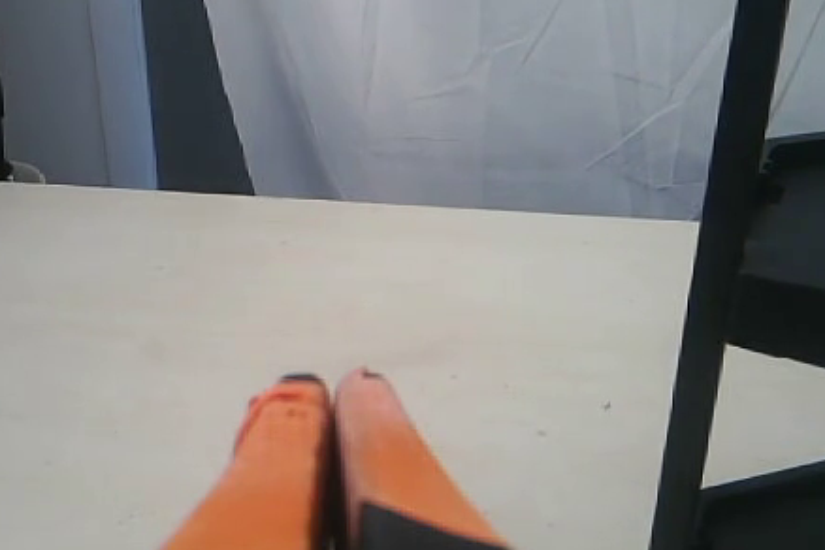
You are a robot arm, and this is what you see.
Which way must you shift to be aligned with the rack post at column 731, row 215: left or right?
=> Right
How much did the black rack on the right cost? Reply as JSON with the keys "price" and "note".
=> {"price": null, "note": "The price can't be told from the photo."}
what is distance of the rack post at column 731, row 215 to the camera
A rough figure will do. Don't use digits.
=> Twenty-four centimetres
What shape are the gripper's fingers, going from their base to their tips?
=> Long and tapered, with rounded tips
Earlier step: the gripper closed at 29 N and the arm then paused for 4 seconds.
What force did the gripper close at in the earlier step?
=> The gripper closed at 29 N.
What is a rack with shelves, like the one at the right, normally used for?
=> Holding or storing things
